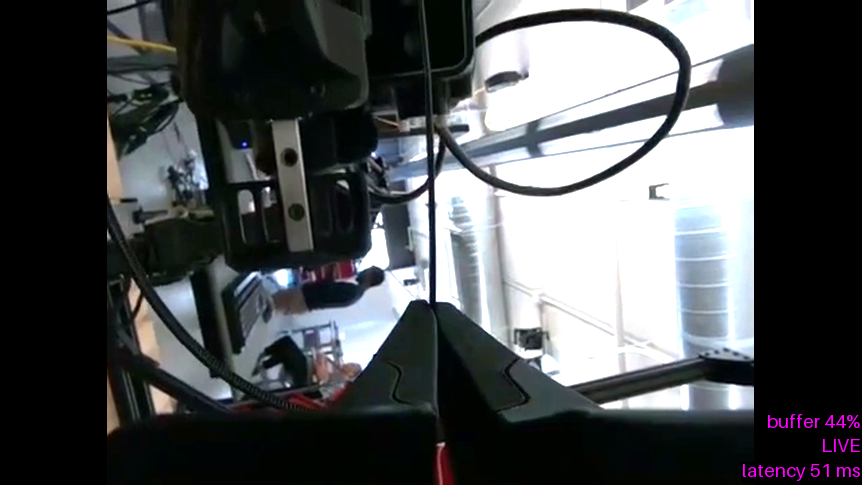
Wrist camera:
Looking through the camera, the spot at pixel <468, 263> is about 14 feet away.
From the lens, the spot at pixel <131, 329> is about 2 feet away.
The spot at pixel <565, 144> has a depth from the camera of 7 feet.
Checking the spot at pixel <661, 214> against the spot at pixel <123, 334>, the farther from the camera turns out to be the spot at pixel <661, 214>.
